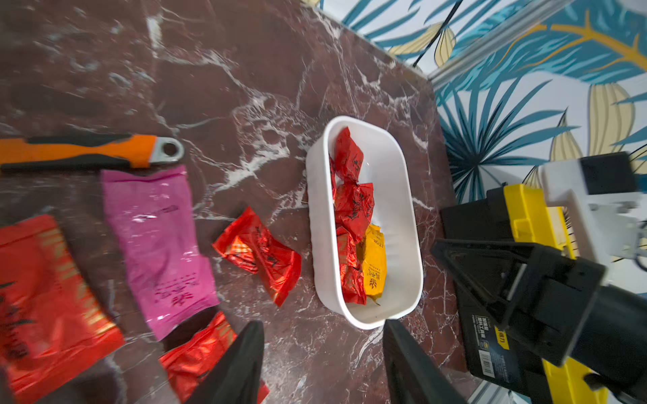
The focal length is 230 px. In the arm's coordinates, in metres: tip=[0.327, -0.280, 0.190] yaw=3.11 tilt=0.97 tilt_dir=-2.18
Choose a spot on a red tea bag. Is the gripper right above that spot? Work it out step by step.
Red tea bag: at (349, 156)
Going straight down, the gripper lands at: (217, 297)
Offset right in the picture ≈ 0.133 m
Offset up in the picture ≈ 0.161 m
Picture right, in the arm's axes = (cos(yaw), sin(yaw)) = (cos(3.11), sin(3.11)) = (-1.000, 0.032)
Picture up, in the arm's axes = (-sin(yaw), cos(yaw)) = (-0.032, -1.000)
Move = offset right × picture right + offset up × picture up = 0.133 × (-1.000, 0.032) + 0.161 × (-0.032, -1.000) = (-0.138, -0.157) m
Goal = tip + move = (0.327, -0.280) + (-0.138, -0.157) = (0.189, -0.437) m
Distance to move = √((-0.138)² + (-0.157)²) = 0.209 m
Lined up (within 0.02 m)? 0.209 ≥ 0.02, so no
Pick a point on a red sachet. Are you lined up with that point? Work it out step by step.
Red sachet: at (246, 244)
Going straight down, the gripper lands at: (217, 297)
Offset right in the picture ≈ 0.021 m
Offset up in the picture ≈ 0.048 m
Picture right, in the arm's axes = (cos(yaw), sin(yaw)) = (cos(3.11), sin(3.11)) = (-1.000, 0.032)
Picture up, in the arm's axes = (-sin(yaw), cos(yaw)) = (-0.032, -1.000)
Move = offset right × picture right + offset up × picture up = 0.021 × (-1.000, 0.032) + 0.048 × (-0.032, -1.000) = (-0.023, -0.047) m
Goal = tip + move = (0.327, -0.280) + (-0.023, -0.047) = (0.304, -0.327) m
Distance to move = √((-0.023)² + (-0.047)²) = 0.052 m
Lined up (within 0.02 m)? 0.052 ≥ 0.02, so no
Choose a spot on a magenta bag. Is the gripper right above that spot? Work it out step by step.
Magenta bag: at (147, 204)
Going straight down, the gripper lands at: (217, 297)
Offset right in the picture ≈ -0.068 m
Offset up in the picture ≈ 0.069 m
Picture right, in the arm's axes = (cos(yaw), sin(yaw)) = (cos(3.11), sin(3.11)) = (-1.000, 0.032)
Picture up, in the arm's axes = (-sin(yaw), cos(yaw)) = (-0.032, -1.000)
Move = offset right × picture right + offset up × picture up = -0.068 × (-1.000, 0.032) + 0.069 × (-0.032, -1.000) = (0.066, -0.071) m
Goal = tip + move = (0.327, -0.280) + (0.066, -0.071) = (0.393, -0.351) m
Distance to move = √(0.066² + (-0.071)²) = 0.097 m
Lined up (within 0.02 m)? 0.097 ≥ 0.02, so no
